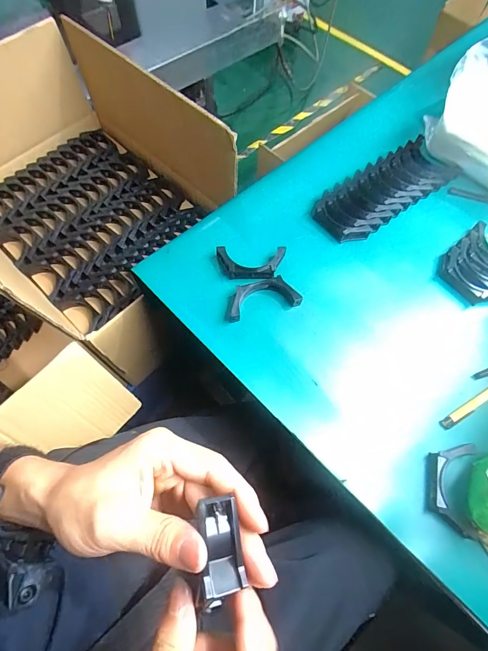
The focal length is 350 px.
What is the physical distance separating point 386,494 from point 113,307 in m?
0.45

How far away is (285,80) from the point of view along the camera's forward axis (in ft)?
5.41

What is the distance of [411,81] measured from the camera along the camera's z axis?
65.4cm

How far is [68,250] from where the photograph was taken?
0.60 metres

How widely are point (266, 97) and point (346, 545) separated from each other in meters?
1.90

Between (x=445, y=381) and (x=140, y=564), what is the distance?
0.43 meters

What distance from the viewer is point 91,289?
0.56 meters

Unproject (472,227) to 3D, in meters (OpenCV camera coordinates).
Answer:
(0.335, -0.144, 0.520)

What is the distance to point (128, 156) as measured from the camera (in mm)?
691

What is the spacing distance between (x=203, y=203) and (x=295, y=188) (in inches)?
8.02

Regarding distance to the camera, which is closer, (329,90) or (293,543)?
(293,543)

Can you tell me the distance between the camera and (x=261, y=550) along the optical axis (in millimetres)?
185

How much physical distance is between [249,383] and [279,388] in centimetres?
3.7

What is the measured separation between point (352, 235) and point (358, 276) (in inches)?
2.39

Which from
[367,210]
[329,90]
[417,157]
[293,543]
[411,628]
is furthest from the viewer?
[329,90]

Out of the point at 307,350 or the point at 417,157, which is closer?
the point at 307,350

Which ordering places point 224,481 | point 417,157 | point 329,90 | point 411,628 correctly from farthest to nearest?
point 329,90 > point 411,628 > point 417,157 > point 224,481

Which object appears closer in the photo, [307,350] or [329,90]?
[307,350]

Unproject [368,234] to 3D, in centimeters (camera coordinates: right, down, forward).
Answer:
(17.8, -13.1, 50.8)

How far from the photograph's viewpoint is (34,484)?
0.23 metres

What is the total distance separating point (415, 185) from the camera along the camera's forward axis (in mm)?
539

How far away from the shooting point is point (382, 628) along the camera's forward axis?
2.395 ft

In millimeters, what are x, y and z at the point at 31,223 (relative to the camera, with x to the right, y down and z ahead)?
(-373, -179, 622)
